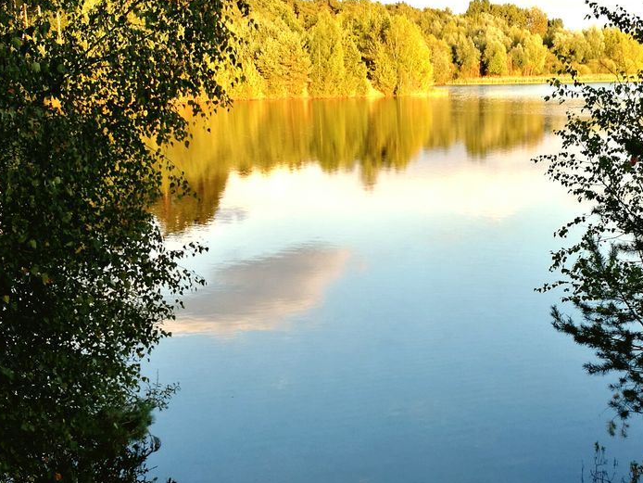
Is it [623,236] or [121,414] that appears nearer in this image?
[121,414]

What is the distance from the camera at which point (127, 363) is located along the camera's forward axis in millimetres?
16128

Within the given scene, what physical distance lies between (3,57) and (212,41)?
413 centimetres

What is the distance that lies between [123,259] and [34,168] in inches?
97.1

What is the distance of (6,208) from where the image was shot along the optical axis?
748 centimetres

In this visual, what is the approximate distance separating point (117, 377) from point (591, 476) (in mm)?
7678

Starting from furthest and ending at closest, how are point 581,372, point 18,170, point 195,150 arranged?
point 195,150
point 581,372
point 18,170

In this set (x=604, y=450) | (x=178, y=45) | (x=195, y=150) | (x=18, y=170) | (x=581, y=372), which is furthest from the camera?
(x=195, y=150)

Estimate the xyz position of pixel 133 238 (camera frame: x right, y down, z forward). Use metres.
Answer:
(-2.34, -0.03, 9.92)

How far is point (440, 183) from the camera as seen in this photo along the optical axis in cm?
4390

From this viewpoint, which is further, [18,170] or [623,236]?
[623,236]

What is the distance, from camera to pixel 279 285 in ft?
81.5

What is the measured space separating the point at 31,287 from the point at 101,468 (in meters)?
4.41

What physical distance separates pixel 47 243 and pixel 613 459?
33.0ft

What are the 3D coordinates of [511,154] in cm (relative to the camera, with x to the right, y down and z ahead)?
(1348, -614, 5310)

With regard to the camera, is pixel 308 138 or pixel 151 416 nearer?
pixel 151 416

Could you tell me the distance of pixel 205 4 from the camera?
10.9m

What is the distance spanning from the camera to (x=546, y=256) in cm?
2720

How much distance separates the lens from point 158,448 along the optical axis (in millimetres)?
13549

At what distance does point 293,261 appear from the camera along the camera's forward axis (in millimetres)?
27818

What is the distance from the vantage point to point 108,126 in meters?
10.2

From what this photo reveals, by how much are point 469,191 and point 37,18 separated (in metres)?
33.8

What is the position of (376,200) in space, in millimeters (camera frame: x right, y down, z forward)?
(2914, -2103, 39579)
